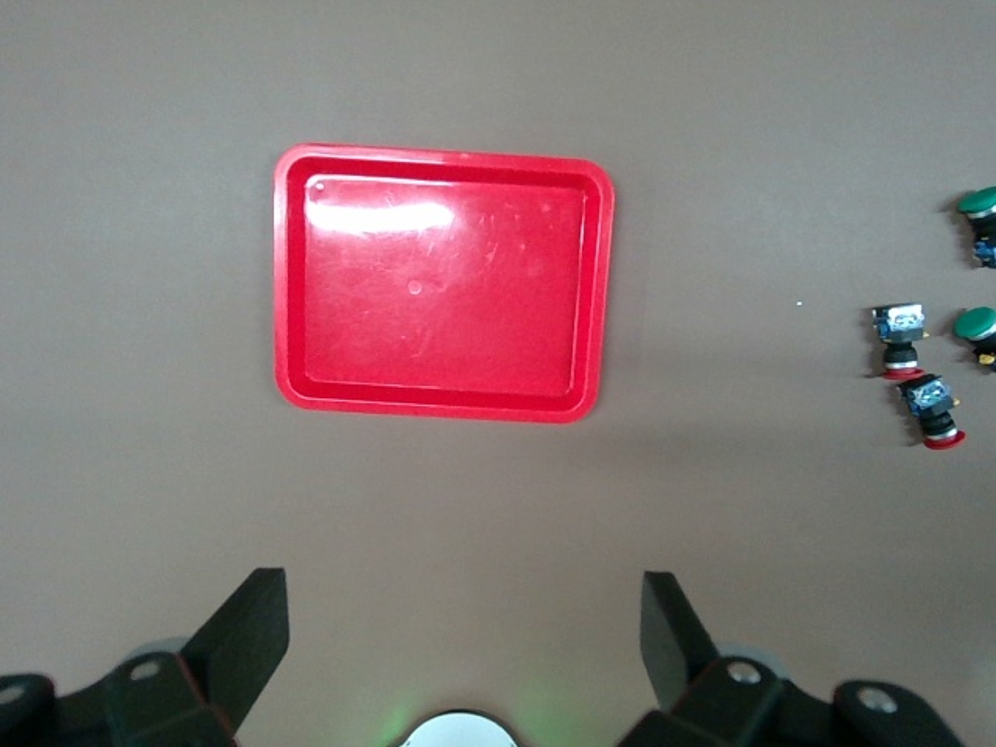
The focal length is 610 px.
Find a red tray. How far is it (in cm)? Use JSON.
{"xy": [441, 276], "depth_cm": 62.7}
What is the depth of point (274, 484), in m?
0.666
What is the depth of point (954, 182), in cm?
61.9
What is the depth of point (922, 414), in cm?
64.1
